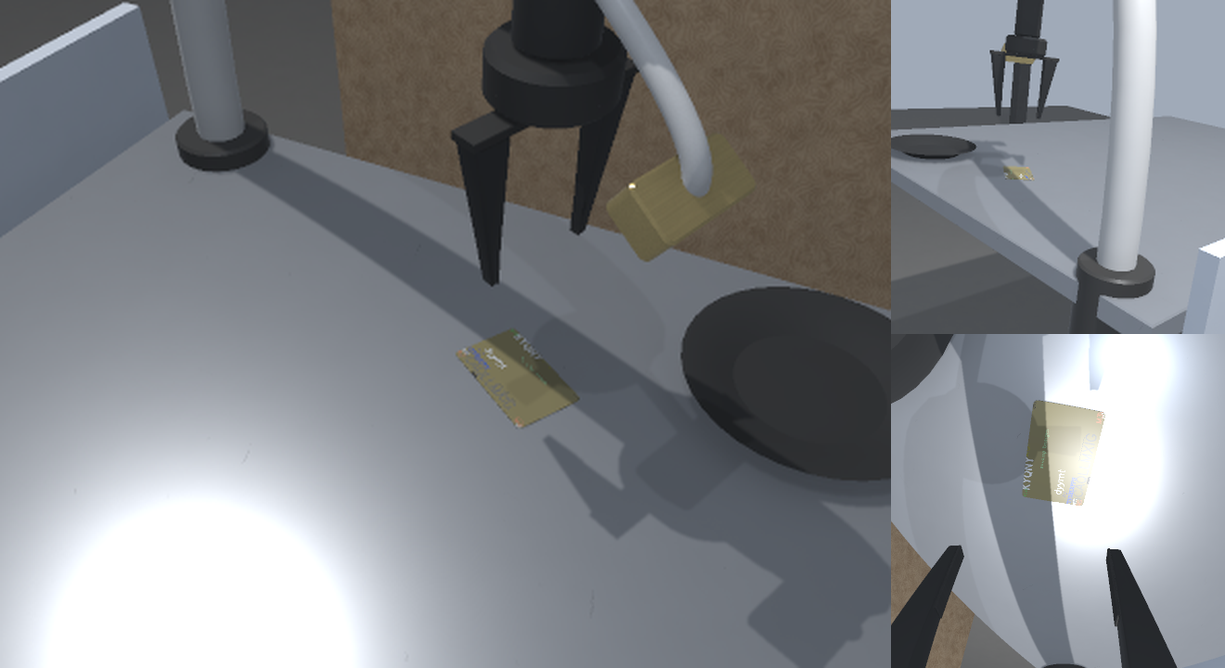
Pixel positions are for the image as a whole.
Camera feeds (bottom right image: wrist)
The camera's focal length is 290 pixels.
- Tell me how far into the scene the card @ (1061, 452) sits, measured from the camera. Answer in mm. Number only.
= 225
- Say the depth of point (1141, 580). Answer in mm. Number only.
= 306
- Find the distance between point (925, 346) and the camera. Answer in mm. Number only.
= 170
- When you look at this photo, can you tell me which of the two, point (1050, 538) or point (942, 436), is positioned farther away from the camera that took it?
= point (1050, 538)
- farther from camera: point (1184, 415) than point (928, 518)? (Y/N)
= N
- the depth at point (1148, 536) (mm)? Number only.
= 270
